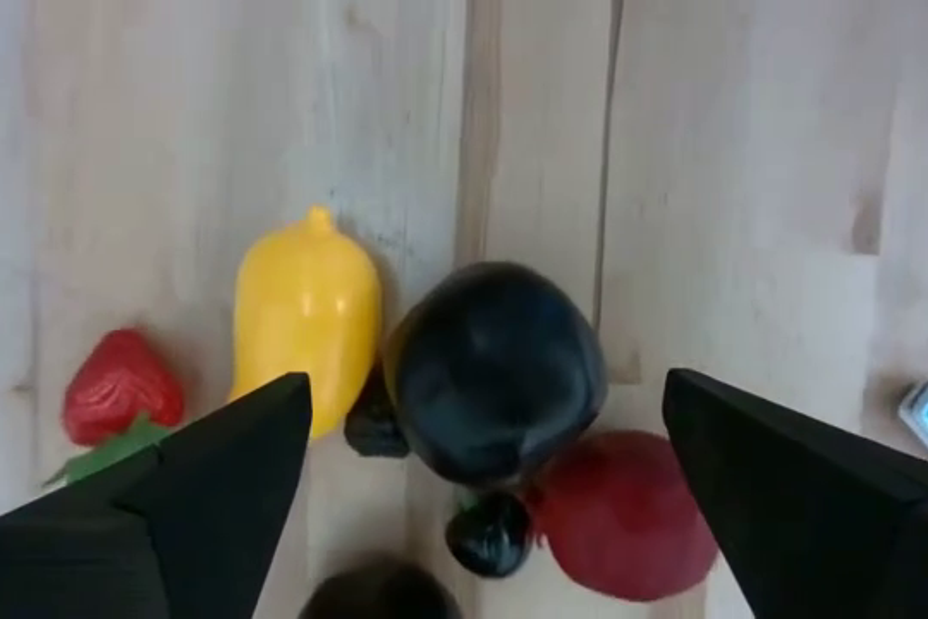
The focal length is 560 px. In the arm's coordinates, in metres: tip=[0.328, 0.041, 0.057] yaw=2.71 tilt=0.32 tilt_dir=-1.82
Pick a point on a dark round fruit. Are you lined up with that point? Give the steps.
Dark round fruit: at (492, 394)
Going straight down, the gripper lands at: (498, 387)
Error right in the picture ≈ -0.001 m
Error up in the picture ≈ -0.002 m
Picture right, in the arm's axes = (cos(yaw), sin(yaw)) = (cos(2.71), sin(2.71)) = (-0.908, 0.418)
Picture up, in the arm's axes = (-sin(yaw), cos(yaw)) = (-0.418, -0.908)
Move = error right · picture right + error up · picture up = -0.001 · (-0.908, 0.418) + (-0.002) · (-0.418, -0.908) = (0.002, 0.001) m
Goal = tip + move = (0.328, 0.041) + (0.002, 0.001) = (0.330, 0.042) m
Length of the move = √(0.002² + 0.001²) = 0.002 m
Lined up (within 0.02 m)? 0.002 < 0.02, so yes
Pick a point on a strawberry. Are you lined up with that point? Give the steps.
Strawberry: at (117, 382)
Going straight down, the gripper lands at: (498, 387)
Error right in the picture ≈ -0.108 m
Error up in the picture ≈ -0.005 m
Picture right, in the arm's axes = (cos(yaw), sin(yaw)) = (cos(2.71), sin(2.71)) = (-0.908, 0.418)
Picture up, in the arm's axes = (-sin(yaw), cos(yaw)) = (-0.418, -0.908)
Move = error right · picture right + error up · picture up = -0.108 · (-0.908, 0.418) + (-0.005) · (-0.418, -0.908) = (0.100, -0.041) m
Goal = tip + move = (0.328, 0.041) + (0.100, -0.041) = (0.428, 0.000) m
Length of the move = √(0.100² + (-0.041)²) = 0.108 m
Lined up (within 0.02 m)? 0.108 ≥ 0.02, so no
